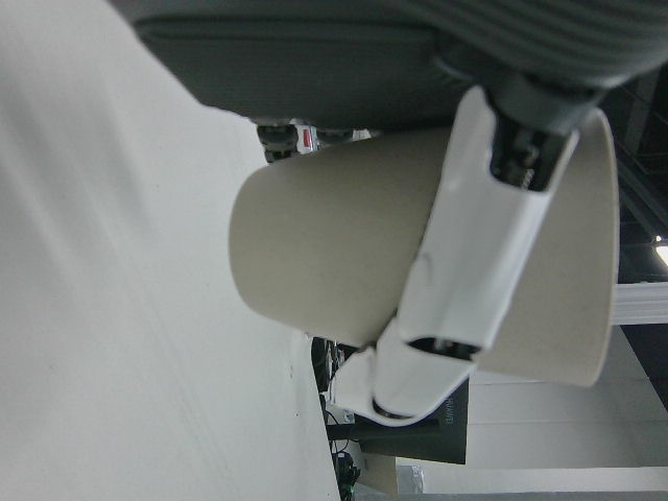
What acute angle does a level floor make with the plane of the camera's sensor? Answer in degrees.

83 deg

